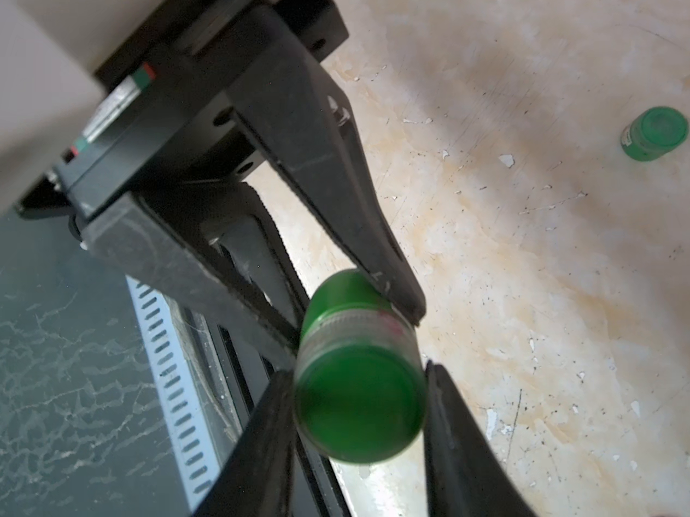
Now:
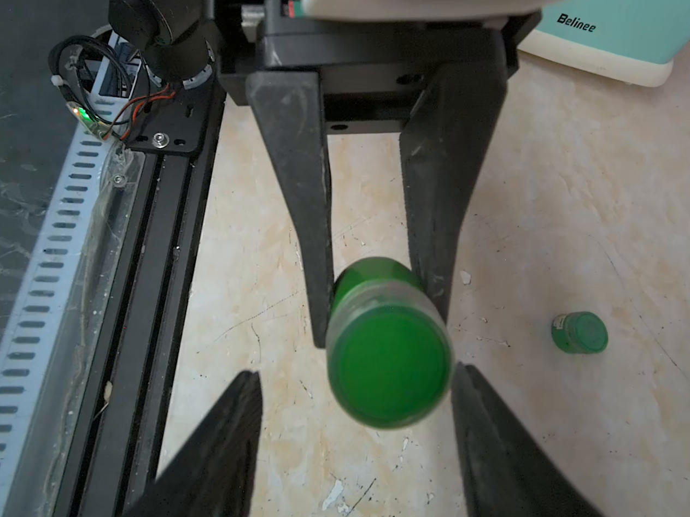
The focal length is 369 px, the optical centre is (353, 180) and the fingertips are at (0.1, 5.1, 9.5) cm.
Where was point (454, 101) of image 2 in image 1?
[260, 115]
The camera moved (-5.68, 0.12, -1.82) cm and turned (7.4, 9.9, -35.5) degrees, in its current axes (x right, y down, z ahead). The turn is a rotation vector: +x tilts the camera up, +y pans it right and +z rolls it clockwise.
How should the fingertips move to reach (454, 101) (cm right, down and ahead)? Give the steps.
Same point in image 1: (260, 115)
Lens distortion: small
With the camera's turn undone = (260, 115) rotated by (-7.4, -9.9, 35.5) degrees = (239, 96)
Disparity in x = 239 − 454 = -215 px
Pixels from centre = 239 − 353 = -114 px
Depth = (focal length × move right − pixels from centre × move ahead) ÷ disparity = (369 × (-5.68) − (-114) × (-1.82)) ÷ (-215) = (-2095.92 − 207.48) ÷ (-215) = -2303.4 ÷ (-215) = 10.7 cm
Right of the camera ≈ 2.9 cm
Down from the camera ≈ -2.1 cm
Offset = (right, down, depth) − fingertips = (2.9, -2.1, 10.7) − (0.1, 5.1, 9.5) = (2.8, -7.2, 1.2) cm
Is that point where the fingertips would close? no
